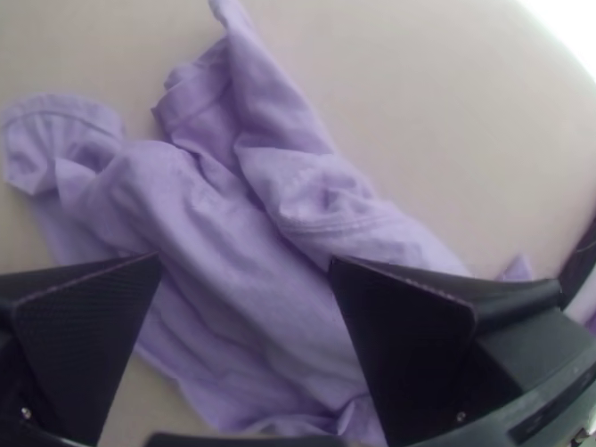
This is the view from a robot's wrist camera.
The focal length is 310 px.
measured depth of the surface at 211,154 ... 178 millimeters.
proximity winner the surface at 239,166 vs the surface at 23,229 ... The surface at 239,166.
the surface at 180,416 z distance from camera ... 231 millimeters.
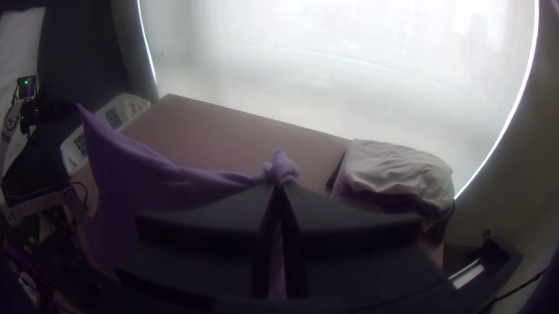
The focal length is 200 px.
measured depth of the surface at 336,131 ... 765 millimeters.
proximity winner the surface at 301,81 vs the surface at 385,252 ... The surface at 385,252.
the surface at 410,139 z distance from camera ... 629 millimeters.
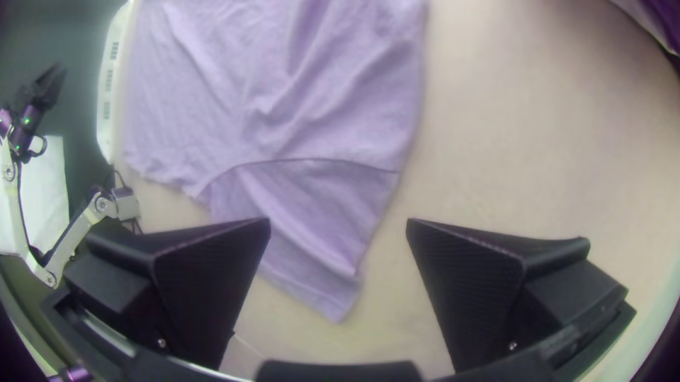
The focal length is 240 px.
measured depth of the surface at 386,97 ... 154 millimeters.
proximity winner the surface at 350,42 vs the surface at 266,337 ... The surface at 350,42.
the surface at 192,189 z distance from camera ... 273 millimeters.
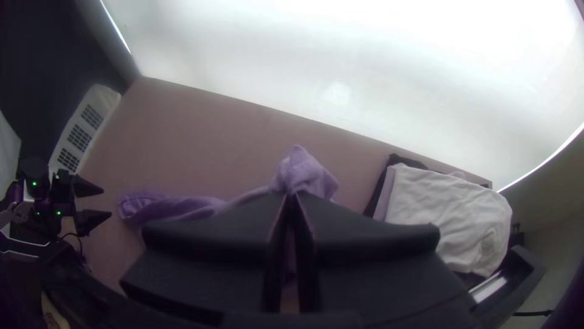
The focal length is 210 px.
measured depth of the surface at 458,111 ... 392 millimeters.
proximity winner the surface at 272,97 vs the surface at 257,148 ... The surface at 257,148.
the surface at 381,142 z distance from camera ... 425 millimeters.
